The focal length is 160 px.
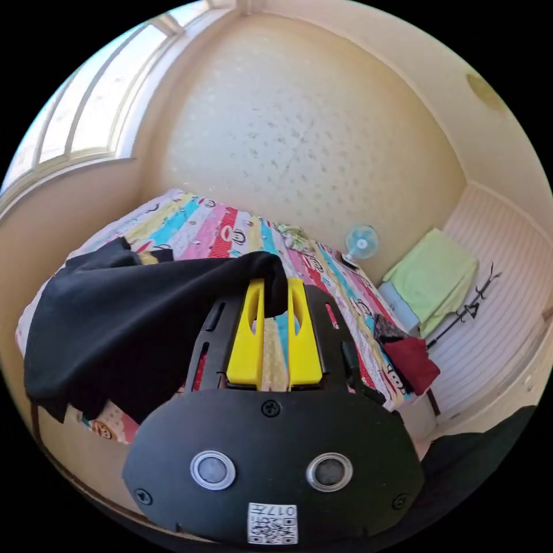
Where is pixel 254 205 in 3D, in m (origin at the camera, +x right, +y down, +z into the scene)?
(-0.276, -0.866, 1.696)

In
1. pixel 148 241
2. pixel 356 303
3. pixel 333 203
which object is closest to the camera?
pixel 148 241

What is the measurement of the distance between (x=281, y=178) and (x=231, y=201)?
0.61m

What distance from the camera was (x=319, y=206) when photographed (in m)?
1.74

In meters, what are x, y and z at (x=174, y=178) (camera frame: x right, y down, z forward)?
(-1.169, -1.169, 1.362)

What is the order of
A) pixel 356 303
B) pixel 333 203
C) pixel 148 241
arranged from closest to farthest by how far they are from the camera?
pixel 148 241, pixel 356 303, pixel 333 203

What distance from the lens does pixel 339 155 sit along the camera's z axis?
1364 millimetres

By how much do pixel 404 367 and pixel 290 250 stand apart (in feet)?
4.26

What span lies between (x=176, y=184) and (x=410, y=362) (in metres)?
2.62

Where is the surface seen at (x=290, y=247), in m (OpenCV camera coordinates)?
(0.106, -0.331, 1.512)

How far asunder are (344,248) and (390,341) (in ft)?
4.87

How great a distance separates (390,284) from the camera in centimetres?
233.9

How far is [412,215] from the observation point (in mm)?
1792

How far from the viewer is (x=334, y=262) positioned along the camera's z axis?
1.74m

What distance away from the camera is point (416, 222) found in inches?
73.42

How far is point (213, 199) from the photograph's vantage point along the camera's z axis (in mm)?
1592

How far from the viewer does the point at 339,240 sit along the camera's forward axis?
2.03 meters

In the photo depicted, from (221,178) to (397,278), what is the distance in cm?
287.4

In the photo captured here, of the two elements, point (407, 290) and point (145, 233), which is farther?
point (407, 290)

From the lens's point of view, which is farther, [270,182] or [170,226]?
[270,182]

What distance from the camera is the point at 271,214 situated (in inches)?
69.74

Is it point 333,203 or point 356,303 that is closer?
point 356,303

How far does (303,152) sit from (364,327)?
1.74 meters
